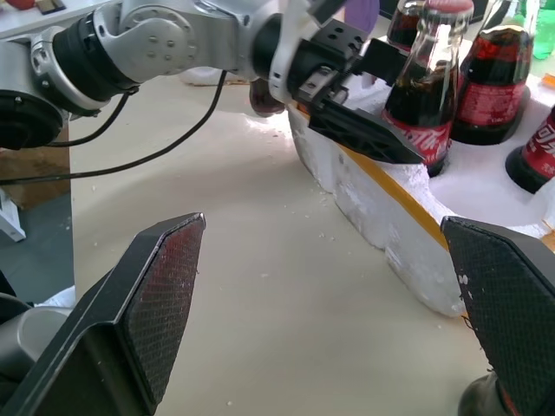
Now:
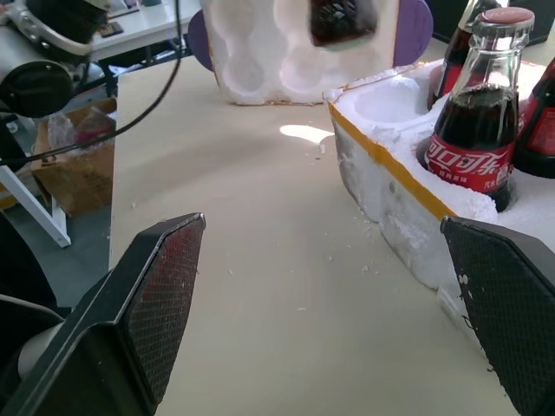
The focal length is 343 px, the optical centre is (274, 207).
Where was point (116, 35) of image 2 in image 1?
[58, 11]
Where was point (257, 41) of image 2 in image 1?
hidden
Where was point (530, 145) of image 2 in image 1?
[459, 116]
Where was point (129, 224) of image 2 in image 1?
[91, 208]
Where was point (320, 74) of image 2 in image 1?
hidden
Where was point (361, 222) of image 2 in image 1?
[317, 193]
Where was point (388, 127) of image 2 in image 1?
hidden
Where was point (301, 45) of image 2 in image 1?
hidden
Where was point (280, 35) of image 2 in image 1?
hidden
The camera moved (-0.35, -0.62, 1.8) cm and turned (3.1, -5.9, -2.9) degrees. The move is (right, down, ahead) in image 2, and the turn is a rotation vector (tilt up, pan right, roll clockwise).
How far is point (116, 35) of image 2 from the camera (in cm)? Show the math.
In image 1: (58, 11)
Lens distortion: small
Without the rotation = (58, 11) rotated by (-3.1, 5.9, 2.9) degrees = (118, 36)
Disparity in x = 118 − 116 = 2 px, too small to triangulate
Depth ≈ 109.1 cm
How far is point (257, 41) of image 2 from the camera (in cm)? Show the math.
In image 1: hidden, so can't triangulate
Depth ≈ 46.0 cm
